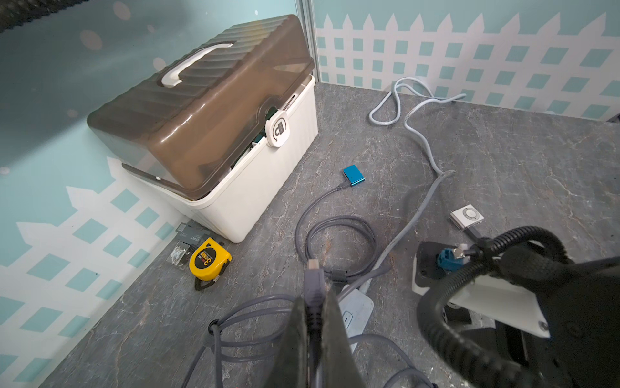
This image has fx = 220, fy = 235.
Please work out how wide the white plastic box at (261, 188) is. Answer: Roughly 32.6 cm.
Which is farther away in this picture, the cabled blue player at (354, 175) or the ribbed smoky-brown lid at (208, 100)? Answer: The cabled blue player.
